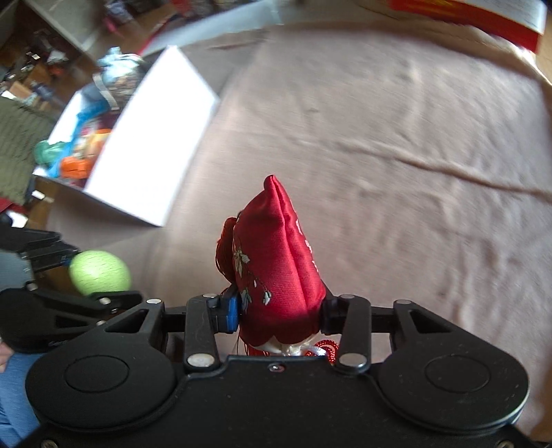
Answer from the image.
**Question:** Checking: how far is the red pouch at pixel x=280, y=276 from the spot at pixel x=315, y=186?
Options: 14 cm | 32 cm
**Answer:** 14 cm

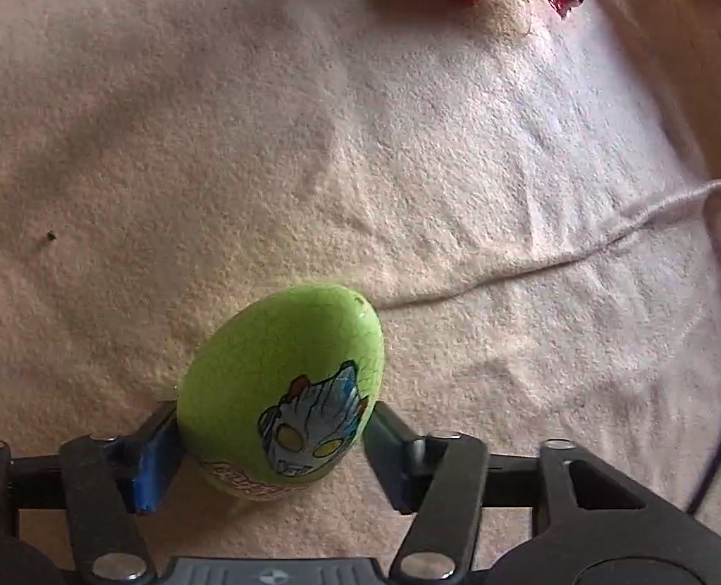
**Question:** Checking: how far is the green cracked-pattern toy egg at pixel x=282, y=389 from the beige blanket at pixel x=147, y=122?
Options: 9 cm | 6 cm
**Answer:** 9 cm

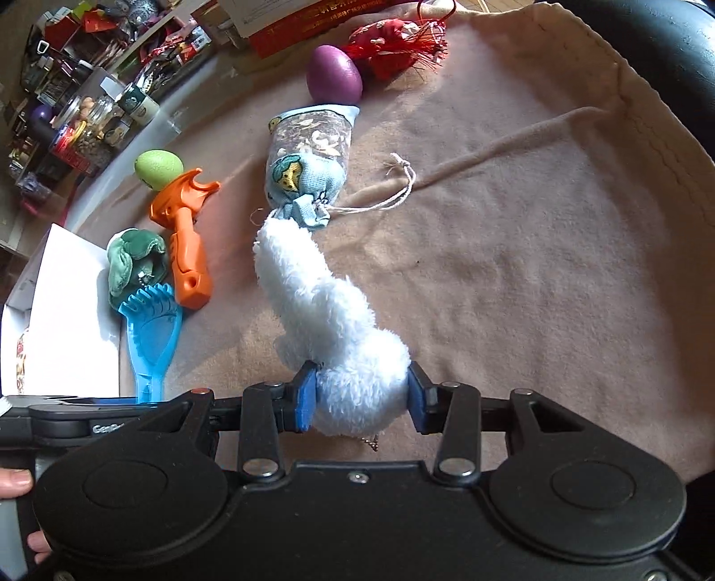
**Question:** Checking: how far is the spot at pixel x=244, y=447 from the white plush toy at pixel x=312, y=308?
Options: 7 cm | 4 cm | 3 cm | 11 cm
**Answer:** 7 cm

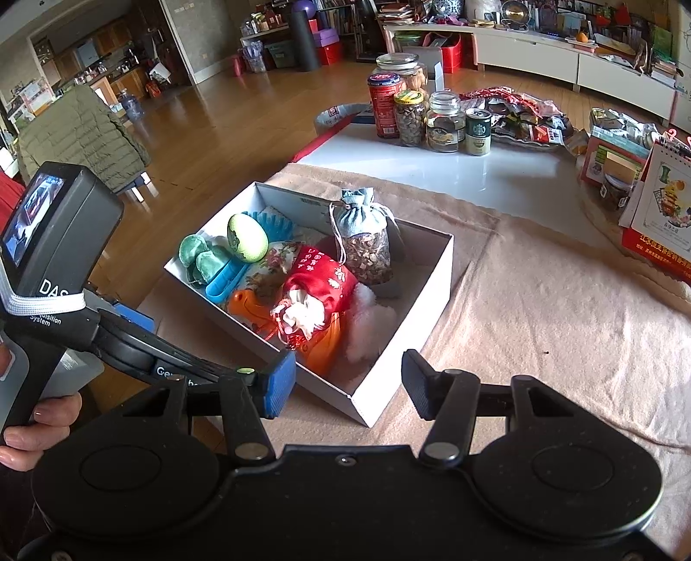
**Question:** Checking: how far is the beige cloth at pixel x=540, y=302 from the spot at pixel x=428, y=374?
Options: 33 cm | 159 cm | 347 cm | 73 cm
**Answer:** 33 cm

